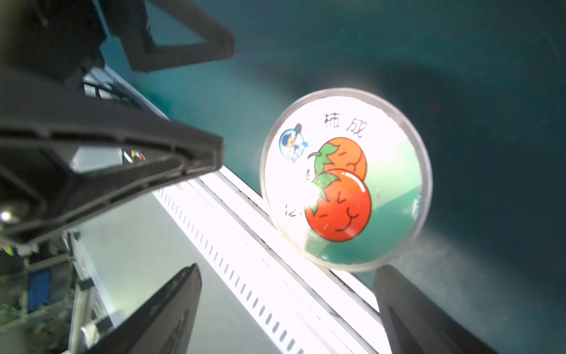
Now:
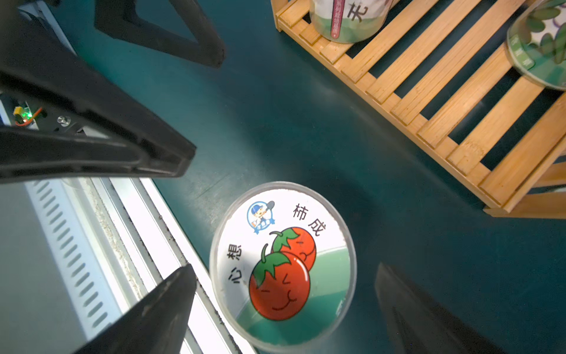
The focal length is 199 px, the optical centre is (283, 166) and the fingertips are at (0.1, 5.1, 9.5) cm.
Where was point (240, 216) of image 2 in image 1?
[274, 153]
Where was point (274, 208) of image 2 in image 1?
[303, 130]
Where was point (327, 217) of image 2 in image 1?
[366, 110]
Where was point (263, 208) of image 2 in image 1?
[293, 134]
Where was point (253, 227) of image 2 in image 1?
[289, 158]
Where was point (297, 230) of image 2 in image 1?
[335, 142]
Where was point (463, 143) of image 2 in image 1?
out of view
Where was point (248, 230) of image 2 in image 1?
[286, 163]
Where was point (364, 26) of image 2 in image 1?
out of view
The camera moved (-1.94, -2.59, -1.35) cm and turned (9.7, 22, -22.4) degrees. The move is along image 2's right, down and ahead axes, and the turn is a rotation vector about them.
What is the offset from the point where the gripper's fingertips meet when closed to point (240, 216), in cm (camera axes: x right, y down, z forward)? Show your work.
Match in image 1: (274, 153)
Lens distortion: small, but non-square pixels can throw off triangulation
Depth by eye ~ 11.5 cm
Right of the camera ~ -2.5 cm
Down from the camera ~ 2.7 cm
From the fingertips = (right, down, depth) - fingertips = (-2.5, 2.7, 11.5) - (0.1, 5.1, 9.5) = (-2.6, -2.4, 2.0) cm
If I closed now, would that point be between the fingertips? no
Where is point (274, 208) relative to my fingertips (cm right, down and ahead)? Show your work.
Match in image 1: (303, 130)
Lens distortion: small, but non-square pixels can throw off triangulation
Depth by eye ~ 11.6 cm
Right of the camera ~ -0.5 cm
Down from the camera ~ 2.3 cm
From the fingertips = (right, down, depth) - fingertips = (-0.5, 2.3, 11.6) - (0.1, 5.1, 9.5) = (-0.6, -2.8, 2.1) cm
If I closed now, would that point be between the fingertips? no
